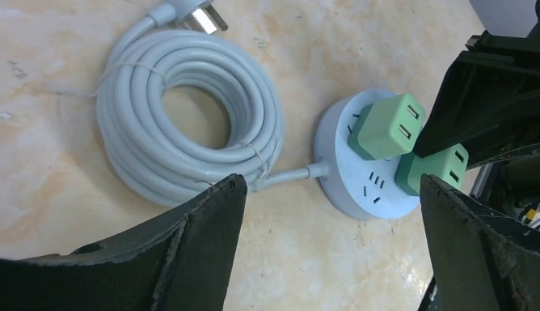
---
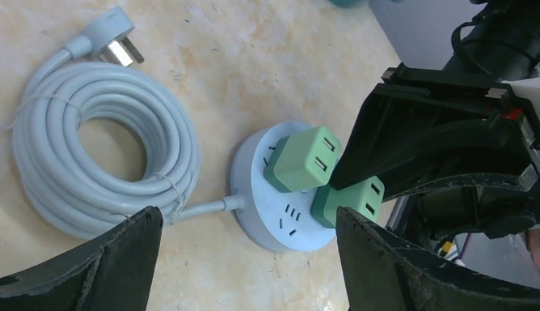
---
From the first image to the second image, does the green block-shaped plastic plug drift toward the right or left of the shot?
left

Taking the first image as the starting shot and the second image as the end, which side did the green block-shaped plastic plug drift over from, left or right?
right

